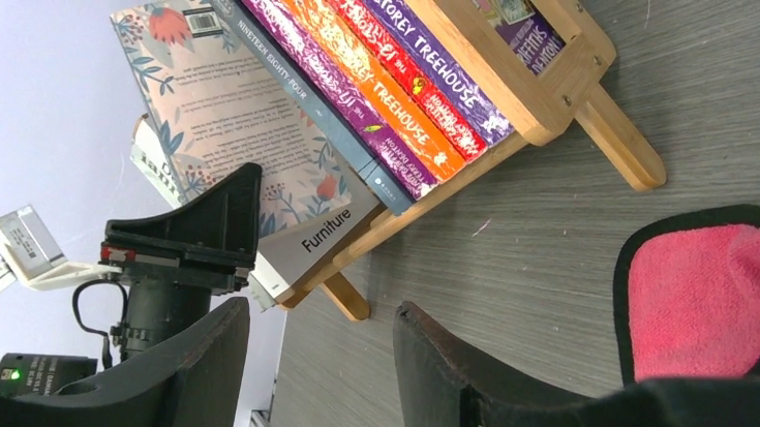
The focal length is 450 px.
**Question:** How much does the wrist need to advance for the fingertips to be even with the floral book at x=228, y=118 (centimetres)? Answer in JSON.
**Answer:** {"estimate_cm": 22.5}

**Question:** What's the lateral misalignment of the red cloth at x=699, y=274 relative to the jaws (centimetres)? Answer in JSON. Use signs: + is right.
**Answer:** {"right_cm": 20.8}

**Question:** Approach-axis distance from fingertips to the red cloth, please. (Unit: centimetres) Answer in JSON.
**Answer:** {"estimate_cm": 6.5}

